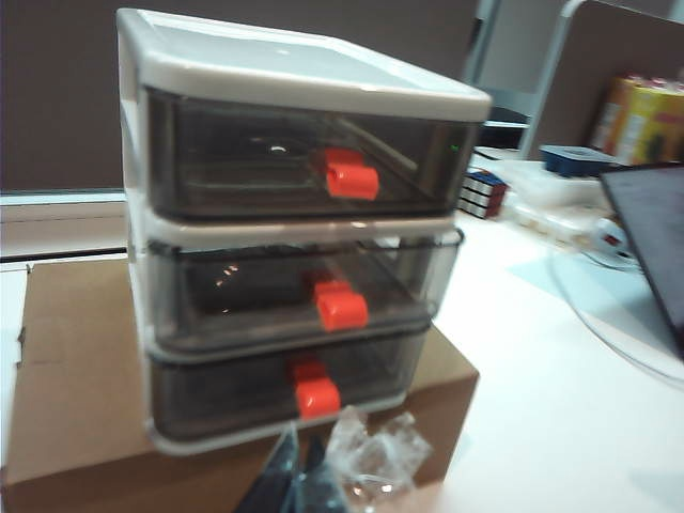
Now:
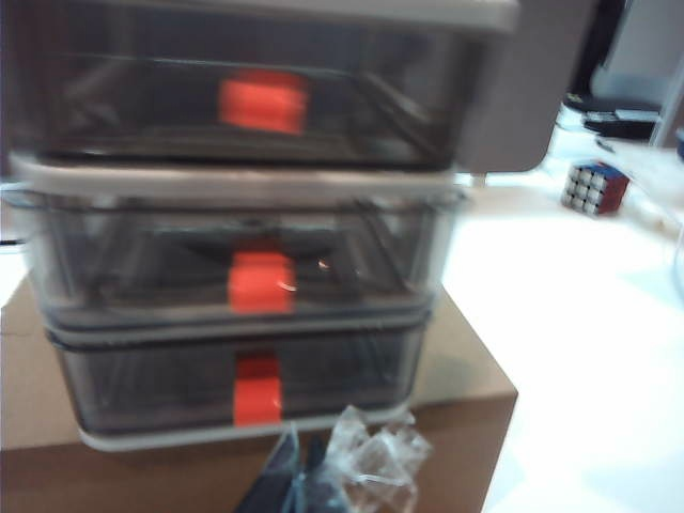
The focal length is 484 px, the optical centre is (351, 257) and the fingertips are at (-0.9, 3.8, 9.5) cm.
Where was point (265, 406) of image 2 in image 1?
[323, 401]
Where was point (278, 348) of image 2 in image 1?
[319, 355]
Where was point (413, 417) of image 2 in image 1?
[408, 401]
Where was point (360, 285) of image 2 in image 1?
[385, 302]
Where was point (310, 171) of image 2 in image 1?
[363, 220]
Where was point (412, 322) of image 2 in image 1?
[419, 328]
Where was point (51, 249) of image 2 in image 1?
[170, 289]
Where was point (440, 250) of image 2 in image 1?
[446, 274]
